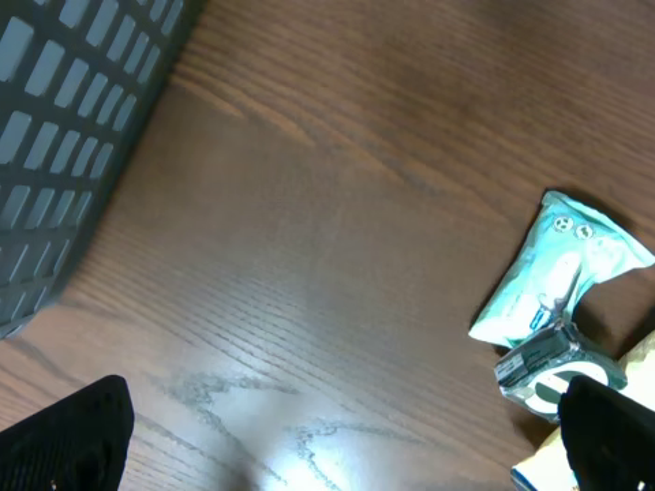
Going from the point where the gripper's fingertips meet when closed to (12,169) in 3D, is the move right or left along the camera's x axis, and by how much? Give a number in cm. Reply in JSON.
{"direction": "left", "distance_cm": 15.2}

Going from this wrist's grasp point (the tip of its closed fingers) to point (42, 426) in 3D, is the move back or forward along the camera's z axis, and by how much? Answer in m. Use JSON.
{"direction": "back", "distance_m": 0.021}

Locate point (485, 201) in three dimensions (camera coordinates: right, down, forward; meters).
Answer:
(0.121, -0.034, 0.335)

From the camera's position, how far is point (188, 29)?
338 millimetres

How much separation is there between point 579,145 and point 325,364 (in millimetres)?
258

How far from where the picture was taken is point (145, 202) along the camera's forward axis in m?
0.35

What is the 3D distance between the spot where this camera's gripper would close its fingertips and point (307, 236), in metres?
0.25

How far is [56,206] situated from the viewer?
10.70 inches

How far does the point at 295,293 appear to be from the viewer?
34.3 centimetres

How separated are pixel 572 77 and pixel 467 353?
0.743 ft

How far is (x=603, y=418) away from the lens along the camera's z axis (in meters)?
0.07

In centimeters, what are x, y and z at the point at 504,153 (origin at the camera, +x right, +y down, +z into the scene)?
(13.5, -7.0, 33.3)

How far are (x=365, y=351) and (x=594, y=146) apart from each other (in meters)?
0.23

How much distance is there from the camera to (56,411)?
0.258 feet

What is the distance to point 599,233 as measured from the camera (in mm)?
302

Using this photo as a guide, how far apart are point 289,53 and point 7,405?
13.98 inches

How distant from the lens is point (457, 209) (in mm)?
336

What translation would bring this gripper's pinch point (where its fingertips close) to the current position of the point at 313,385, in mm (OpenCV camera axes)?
(-13, 75, 249)

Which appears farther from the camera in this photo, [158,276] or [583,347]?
[158,276]

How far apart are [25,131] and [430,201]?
0.836ft

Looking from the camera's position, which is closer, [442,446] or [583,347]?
[583,347]

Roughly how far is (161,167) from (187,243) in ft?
0.20

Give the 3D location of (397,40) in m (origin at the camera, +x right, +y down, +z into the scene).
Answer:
(0.054, -0.156, 0.335)

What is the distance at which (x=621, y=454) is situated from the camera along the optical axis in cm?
6.9

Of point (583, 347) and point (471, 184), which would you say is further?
point (471, 184)
